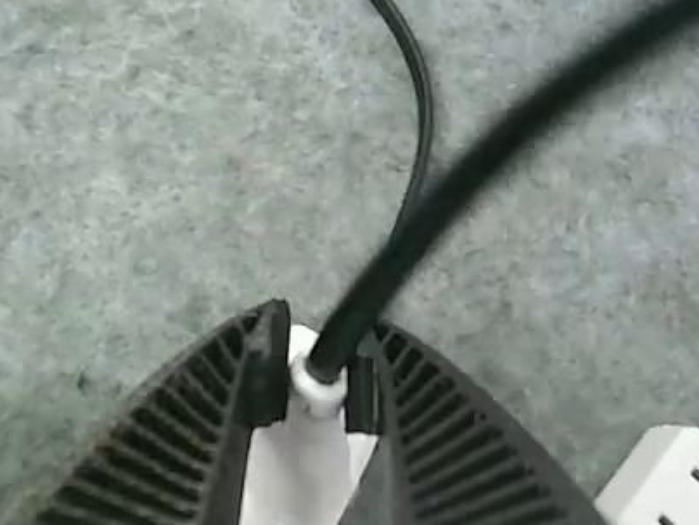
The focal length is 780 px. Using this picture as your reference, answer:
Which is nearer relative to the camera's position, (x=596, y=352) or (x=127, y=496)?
(x=127, y=496)

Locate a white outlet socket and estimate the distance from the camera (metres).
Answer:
(294, 486), 0.156 metres

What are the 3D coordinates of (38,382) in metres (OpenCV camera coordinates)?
(-0.068, 0.026, 0.176)

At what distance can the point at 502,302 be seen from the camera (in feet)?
0.61

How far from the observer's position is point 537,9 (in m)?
0.21

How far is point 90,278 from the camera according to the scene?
18.2 cm

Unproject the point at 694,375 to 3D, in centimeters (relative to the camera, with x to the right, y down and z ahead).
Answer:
(8.2, 2.7, 18.7)

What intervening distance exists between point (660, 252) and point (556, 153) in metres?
0.04

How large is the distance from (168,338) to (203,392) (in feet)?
0.27

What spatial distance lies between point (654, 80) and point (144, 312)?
0.472ft

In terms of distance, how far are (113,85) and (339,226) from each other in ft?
0.22

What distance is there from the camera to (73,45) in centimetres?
19.5

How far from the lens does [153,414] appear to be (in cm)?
9.8

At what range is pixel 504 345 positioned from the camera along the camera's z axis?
0.18 metres

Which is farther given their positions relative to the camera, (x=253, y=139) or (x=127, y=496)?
(x=253, y=139)

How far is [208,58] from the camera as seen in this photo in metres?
0.20

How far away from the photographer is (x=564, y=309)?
0.617 ft

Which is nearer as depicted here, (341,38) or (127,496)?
(127,496)
